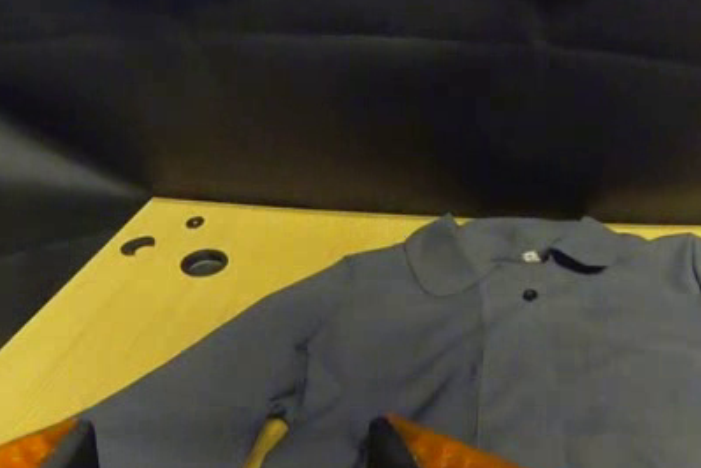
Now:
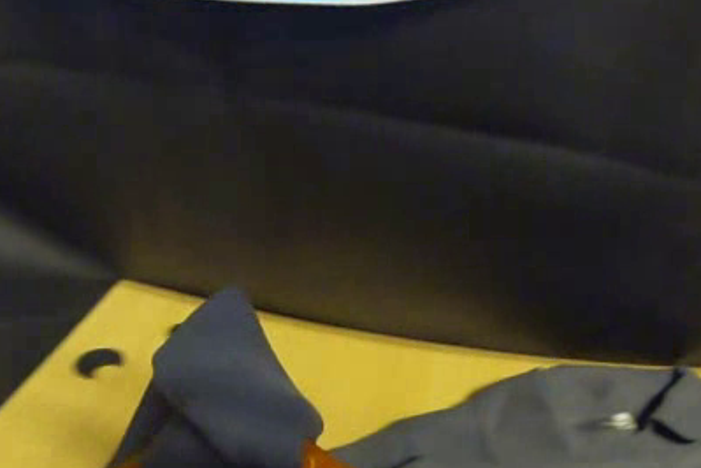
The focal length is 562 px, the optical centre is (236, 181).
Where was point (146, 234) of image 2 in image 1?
[166, 158]
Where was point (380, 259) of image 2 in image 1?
[309, 136]
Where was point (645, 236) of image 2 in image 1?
[475, 91]
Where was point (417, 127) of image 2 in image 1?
[298, 41]
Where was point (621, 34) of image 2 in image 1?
out of view
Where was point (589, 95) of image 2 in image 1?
[390, 4]
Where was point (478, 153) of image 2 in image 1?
[338, 51]
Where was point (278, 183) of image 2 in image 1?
[232, 92]
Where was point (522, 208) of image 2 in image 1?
[380, 83]
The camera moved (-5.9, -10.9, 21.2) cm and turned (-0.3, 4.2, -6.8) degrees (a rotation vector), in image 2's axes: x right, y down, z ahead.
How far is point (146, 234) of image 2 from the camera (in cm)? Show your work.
Match in image 1: (166, 158)
Lens distortion: too large to triangulate
Depth by eye ≈ 43.5 cm
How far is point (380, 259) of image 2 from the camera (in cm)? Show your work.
Match in image 1: (309, 136)
Lens distortion: too large to triangulate
Depth by eye ≈ 37.0 cm
